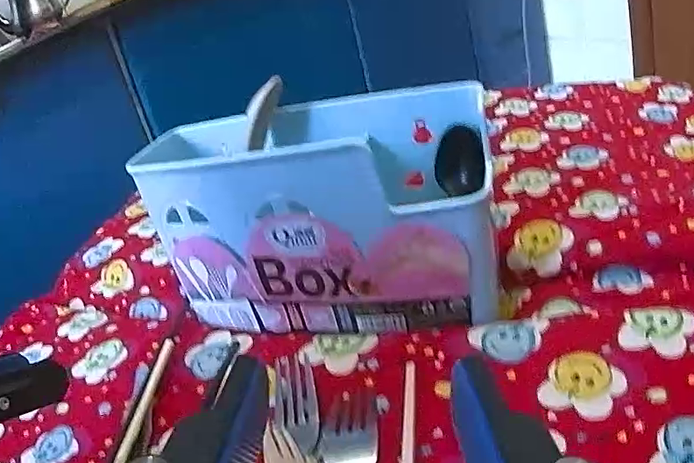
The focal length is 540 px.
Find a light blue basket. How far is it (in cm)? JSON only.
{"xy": [333, 227], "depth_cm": 25.3}
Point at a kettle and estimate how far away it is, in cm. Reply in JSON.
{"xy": [36, 5], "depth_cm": 93.2}
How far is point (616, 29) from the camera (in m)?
1.352
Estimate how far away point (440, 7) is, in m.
1.184
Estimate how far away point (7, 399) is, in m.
0.165
